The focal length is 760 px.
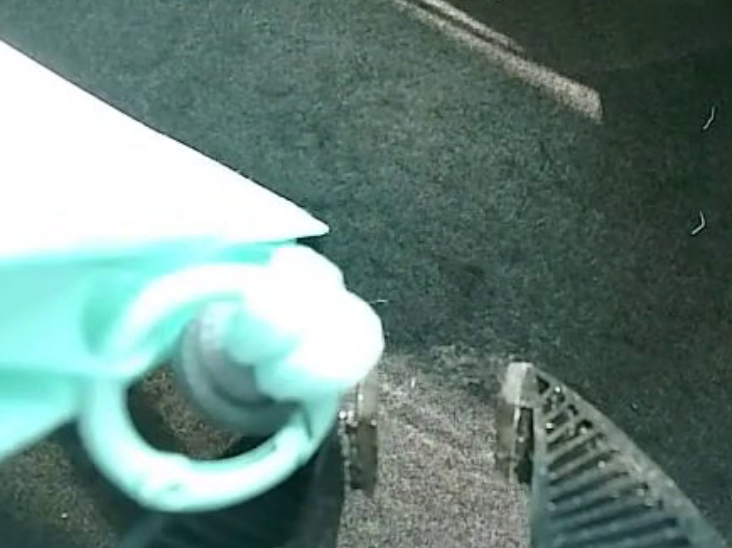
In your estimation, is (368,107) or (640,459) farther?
(368,107)

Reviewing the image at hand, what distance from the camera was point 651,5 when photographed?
26.3cm

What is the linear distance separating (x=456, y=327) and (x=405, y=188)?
1.90 inches

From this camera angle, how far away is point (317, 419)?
0.328 ft

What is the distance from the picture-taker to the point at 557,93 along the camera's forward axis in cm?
25.5

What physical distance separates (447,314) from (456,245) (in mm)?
23

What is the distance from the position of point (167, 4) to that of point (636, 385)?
19.6cm

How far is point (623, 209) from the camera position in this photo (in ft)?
0.808

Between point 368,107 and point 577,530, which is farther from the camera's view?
point 368,107

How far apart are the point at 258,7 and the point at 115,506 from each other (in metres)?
0.162

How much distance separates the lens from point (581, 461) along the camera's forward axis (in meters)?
0.102

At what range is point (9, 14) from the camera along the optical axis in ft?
0.838

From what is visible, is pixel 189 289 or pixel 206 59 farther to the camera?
pixel 206 59

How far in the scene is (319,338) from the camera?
0.091 m

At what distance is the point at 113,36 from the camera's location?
0.836 feet

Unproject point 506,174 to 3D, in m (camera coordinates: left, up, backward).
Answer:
(-0.046, 0.033, -0.248)

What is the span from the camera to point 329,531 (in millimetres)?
108

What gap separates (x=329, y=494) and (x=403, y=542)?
124mm

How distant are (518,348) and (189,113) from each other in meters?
0.128

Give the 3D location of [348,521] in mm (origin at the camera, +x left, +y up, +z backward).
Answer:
(5, -72, -223)

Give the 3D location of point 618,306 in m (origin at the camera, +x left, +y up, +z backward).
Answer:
(-0.081, -0.010, -0.239)
